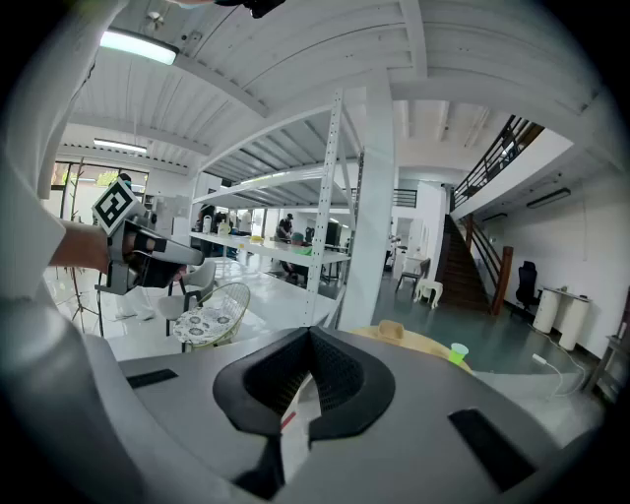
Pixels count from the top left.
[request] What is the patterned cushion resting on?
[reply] The patterned cushion is on a chair with a rounded, open-weave back.
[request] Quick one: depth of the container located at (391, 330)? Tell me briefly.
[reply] The depth is 66.8 centimetres.
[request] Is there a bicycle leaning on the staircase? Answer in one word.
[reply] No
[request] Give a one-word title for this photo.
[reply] Workshop
